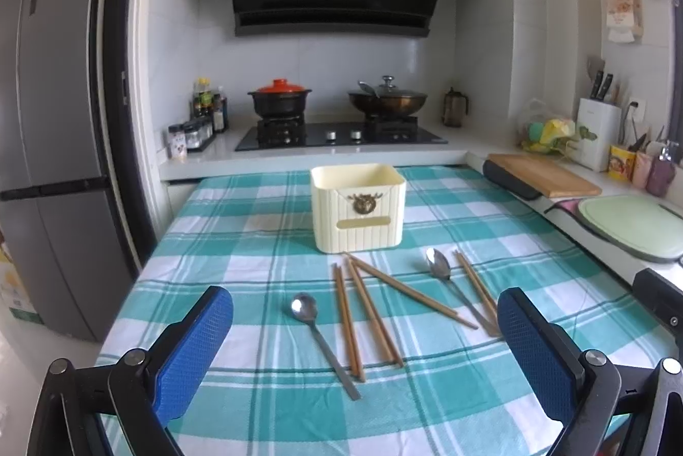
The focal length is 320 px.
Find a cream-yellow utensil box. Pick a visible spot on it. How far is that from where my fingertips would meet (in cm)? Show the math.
Where the fingertips would meet: pixel (362, 282), depth: about 13.1 cm
Cream-yellow utensil box: pixel (358, 203), depth: about 53.5 cm
Ahead = object depth - fingertip depth = 53.5 - 13.1 = 40.4 cm
Right of the fingertips: about -0.6 cm
Down from the fingertips: about -2.8 cm
Straight-line distance = sqrt(ahead^2 + right^2 + down^2) = sqrt(40.4^2 + (-0.6)^2 + (-2.8)^2) = 40.5 cm
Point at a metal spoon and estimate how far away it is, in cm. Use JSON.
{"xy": [304, 307], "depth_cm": 41.0}
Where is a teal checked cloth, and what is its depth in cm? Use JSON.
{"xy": [443, 437], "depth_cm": 24.3}
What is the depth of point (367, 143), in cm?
107.3
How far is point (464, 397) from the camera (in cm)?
29.0
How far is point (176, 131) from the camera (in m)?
0.88
